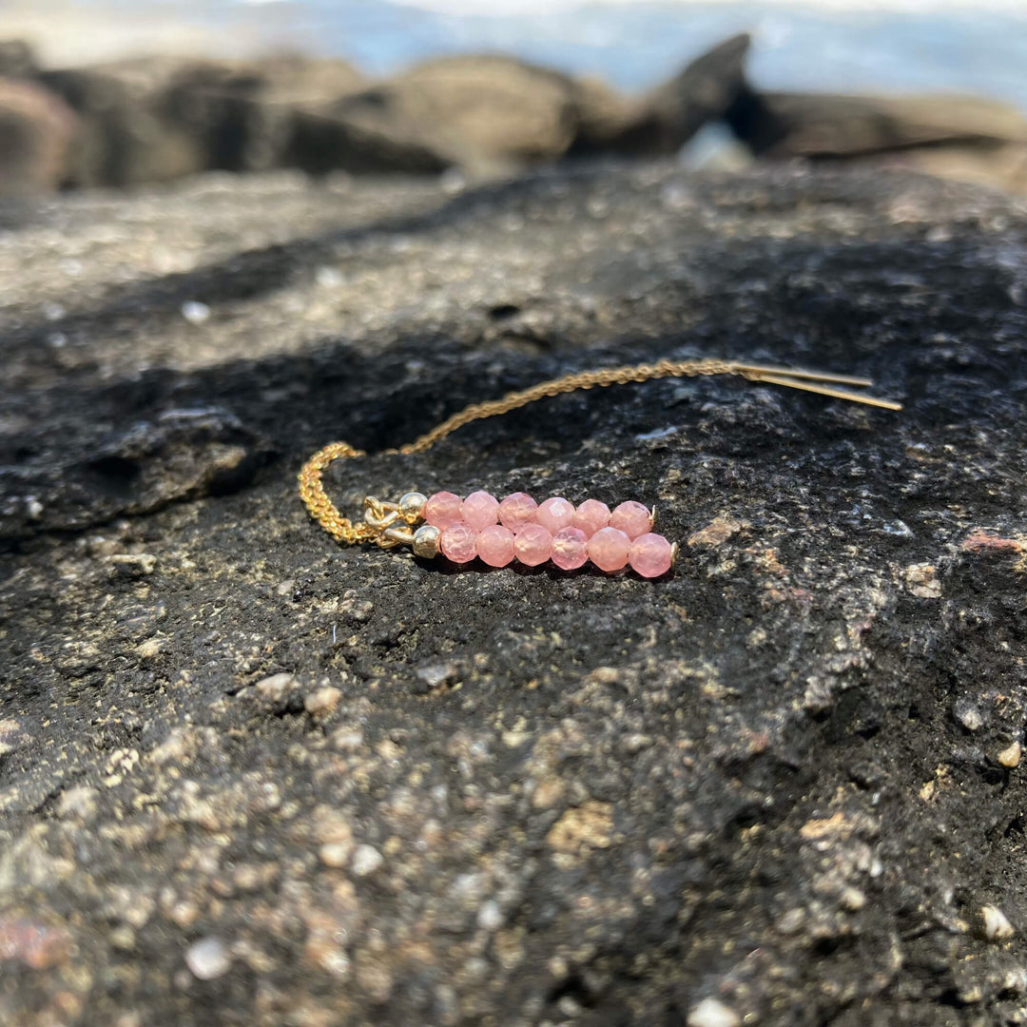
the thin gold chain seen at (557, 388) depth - 12.3 centimetres
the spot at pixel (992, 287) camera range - 12.9 centimetres
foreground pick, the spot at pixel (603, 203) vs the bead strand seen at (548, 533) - The bead strand seen at (548, 533)
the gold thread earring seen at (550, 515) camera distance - 11.0 centimetres
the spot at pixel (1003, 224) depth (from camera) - 14.2 centimetres
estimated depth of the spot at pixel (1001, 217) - 14.3 centimetres
